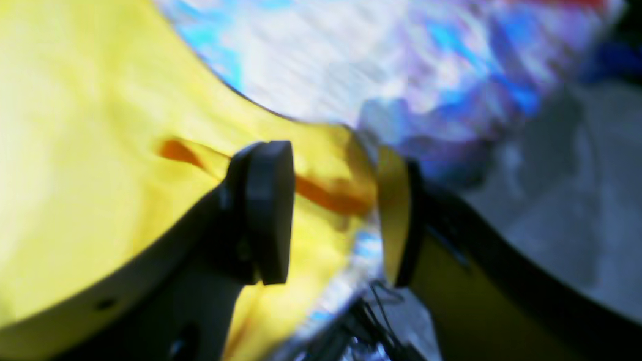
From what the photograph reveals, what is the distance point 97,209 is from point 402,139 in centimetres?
23.2

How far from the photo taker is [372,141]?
0.184 m

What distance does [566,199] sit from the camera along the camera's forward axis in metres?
0.723

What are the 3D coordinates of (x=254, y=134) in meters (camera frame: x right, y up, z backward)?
(-0.041, 0.029, -0.210)

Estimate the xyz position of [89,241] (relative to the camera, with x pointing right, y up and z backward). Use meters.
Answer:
(-0.178, -0.048, -0.261)

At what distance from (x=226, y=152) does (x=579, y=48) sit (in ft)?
0.641

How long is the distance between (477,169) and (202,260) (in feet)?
0.467

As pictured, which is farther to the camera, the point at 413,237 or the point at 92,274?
the point at 92,274

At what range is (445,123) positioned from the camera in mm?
170

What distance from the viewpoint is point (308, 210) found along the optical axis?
19.8 cm

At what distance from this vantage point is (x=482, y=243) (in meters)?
0.070

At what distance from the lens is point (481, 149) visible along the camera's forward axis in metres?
0.164

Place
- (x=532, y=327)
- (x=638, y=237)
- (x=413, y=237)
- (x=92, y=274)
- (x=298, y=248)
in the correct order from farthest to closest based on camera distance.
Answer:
(x=638, y=237) → (x=92, y=274) → (x=298, y=248) → (x=413, y=237) → (x=532, y=327)

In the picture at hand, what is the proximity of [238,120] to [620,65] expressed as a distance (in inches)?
8.73

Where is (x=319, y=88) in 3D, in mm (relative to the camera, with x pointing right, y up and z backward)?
(-1, 53, -195)

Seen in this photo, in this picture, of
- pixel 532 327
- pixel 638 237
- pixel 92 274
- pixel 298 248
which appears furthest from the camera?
pixel 638 237

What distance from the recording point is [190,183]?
0.228 metres

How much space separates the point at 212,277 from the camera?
0.079m

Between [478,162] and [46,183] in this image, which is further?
[46,183]

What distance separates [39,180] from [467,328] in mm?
340

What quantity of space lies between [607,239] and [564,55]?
0.773 meters

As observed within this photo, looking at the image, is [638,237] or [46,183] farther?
[638,237]

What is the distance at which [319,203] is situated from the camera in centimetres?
19.5
